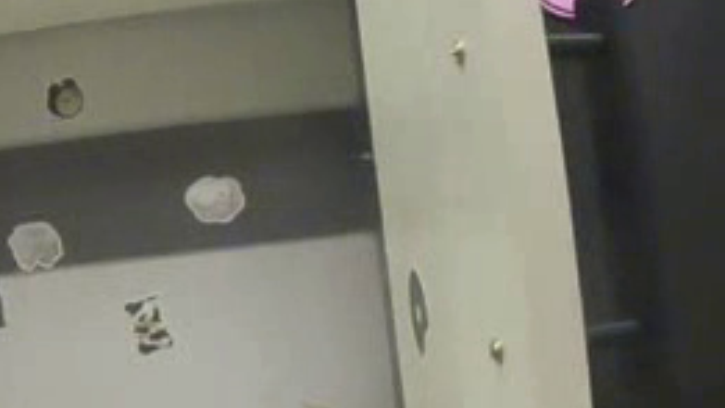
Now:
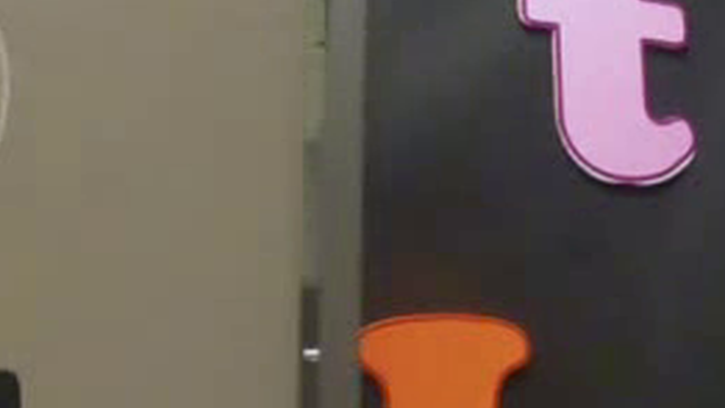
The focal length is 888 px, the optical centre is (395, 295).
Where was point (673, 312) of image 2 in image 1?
[635, 126]
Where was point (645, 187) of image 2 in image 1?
[598, 22]
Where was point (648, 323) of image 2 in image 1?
[615, 136]
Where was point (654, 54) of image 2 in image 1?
out of view
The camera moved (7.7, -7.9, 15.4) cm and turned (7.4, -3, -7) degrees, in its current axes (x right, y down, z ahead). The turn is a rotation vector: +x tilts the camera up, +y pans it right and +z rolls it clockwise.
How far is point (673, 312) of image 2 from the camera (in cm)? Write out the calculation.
In image 1: (635, 126)
Lens distortion: too large to triangulate
Depth by eye ≈ 88.5 cm
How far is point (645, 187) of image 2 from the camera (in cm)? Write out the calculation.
In image 1: (598, 22)
Lens distortion: too large to triangulate
Depth by eye ≈ 89.9 cm
